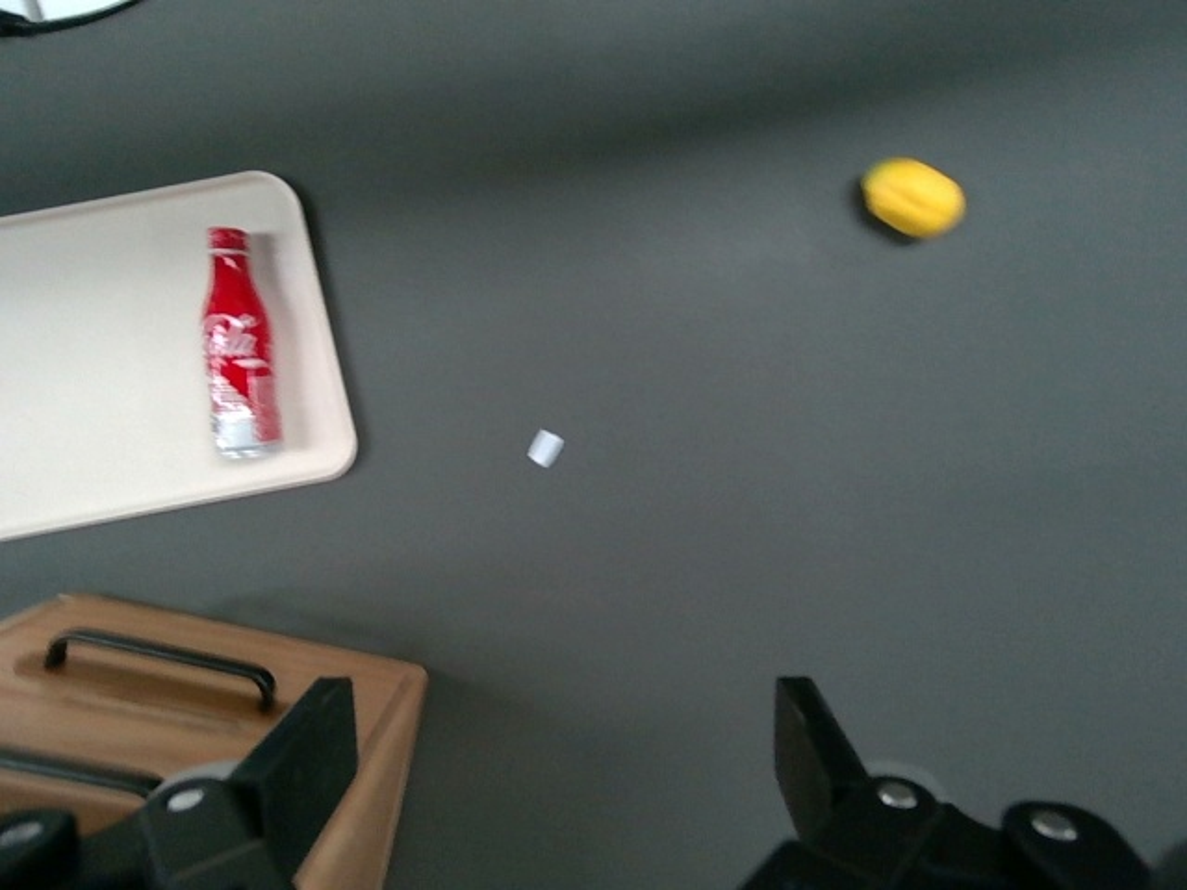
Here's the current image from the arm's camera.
Starting from the centre of the picture, which direction leads toward the yellow lemon, left or right?
right

Of the yellow lemon or the coke bottle at column 240, row 343, which one would someone be wrong to call the one on the right in this photo?
the coke bottle

If this photo were printed on thin paper and viewed from the front, which side would the coke bottle at column 240, row 343 be on, left or right?
left

